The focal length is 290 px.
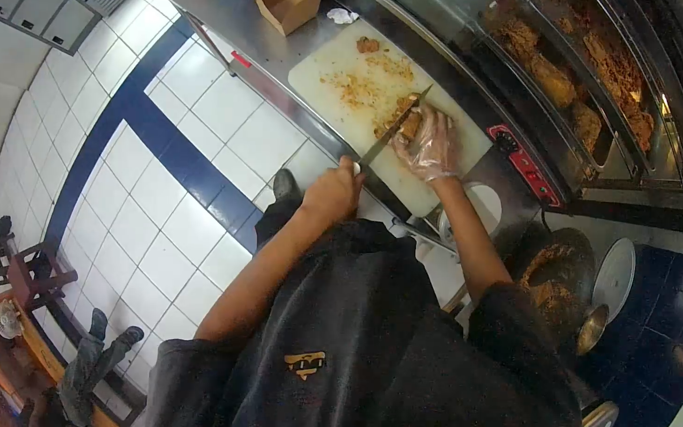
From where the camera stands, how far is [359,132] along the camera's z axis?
531 mm

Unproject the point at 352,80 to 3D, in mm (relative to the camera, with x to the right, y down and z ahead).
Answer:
(22, -261, 521)

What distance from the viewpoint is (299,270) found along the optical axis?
38.3 cm

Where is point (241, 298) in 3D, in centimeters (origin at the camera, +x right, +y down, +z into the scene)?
(-12.7, 10.9, 33.9)

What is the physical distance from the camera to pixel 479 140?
1.776ft

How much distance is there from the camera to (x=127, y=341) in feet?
4.359

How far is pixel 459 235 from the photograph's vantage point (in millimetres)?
468

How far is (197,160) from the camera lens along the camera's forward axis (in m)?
1.308

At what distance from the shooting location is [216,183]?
4.340 ft

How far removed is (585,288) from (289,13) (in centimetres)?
102.7

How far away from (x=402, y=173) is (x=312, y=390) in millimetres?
427

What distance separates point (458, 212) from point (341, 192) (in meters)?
0.209

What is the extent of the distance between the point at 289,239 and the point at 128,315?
169.8 cm

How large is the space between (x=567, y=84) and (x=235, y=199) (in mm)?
1364

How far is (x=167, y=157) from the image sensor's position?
1279 mm

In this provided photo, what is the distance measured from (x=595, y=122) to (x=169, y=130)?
1680mm

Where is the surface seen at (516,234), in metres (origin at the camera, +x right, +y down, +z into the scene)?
(0.439, 0.055, 0.622)

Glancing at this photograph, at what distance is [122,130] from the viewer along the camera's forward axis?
3.985 feet
